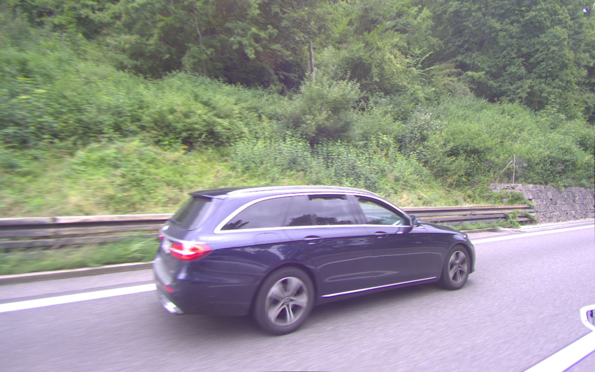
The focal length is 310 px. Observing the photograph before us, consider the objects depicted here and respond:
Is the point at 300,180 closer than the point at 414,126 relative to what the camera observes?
Yes

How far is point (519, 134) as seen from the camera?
53.3 feet

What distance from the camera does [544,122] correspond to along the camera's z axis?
19.3m

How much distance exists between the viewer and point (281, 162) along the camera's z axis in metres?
11.2

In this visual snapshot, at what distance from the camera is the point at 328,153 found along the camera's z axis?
12.6 meters

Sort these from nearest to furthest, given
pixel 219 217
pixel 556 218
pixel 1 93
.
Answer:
1. pixel 219 217
2. pixel 1 93
3. pixel 556 218

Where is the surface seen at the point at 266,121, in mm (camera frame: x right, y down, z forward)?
(-1405, -2711, 12863)

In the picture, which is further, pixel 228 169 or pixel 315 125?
pixel 315 125

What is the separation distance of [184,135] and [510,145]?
48.1 feet

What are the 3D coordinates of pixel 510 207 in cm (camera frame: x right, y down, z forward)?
(879, 79, 1270)

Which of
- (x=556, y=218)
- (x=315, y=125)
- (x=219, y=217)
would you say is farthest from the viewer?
(x=556, y=218)

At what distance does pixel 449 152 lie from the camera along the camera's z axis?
51.3ft

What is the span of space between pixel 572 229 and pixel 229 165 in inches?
503

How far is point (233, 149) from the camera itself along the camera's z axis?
11.0 meters

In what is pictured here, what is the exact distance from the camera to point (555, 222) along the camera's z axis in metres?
13.6

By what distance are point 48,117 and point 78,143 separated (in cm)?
92

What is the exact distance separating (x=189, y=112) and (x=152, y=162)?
2.68 m

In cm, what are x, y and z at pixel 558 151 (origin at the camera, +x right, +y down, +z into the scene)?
(1377, -188, 1625)

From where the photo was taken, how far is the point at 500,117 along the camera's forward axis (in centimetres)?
1753

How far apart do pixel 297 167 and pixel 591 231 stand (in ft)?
35.0

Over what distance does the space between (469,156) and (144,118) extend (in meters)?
14.1

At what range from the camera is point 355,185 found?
38.2 feet

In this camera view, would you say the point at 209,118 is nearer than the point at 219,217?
No
